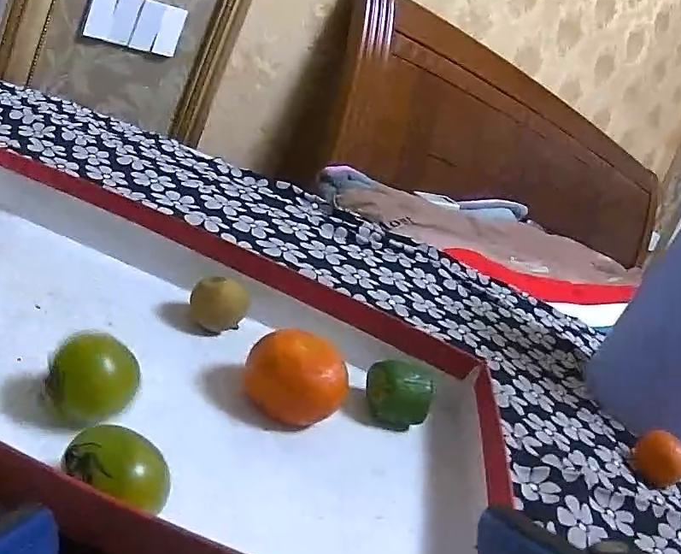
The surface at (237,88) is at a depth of 121.2 centimetres.
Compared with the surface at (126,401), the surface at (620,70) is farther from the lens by 178.9 centimetres.
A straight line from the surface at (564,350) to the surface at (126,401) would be 46.6 centimetres long.
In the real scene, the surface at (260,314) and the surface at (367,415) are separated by 8.1 centimetres, point to point.
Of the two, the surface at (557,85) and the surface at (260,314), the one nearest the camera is the surface at (260,314).
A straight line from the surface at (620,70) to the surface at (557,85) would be 37.7 centimetres long.
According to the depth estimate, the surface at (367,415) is 30.7 centimetres from the camera.
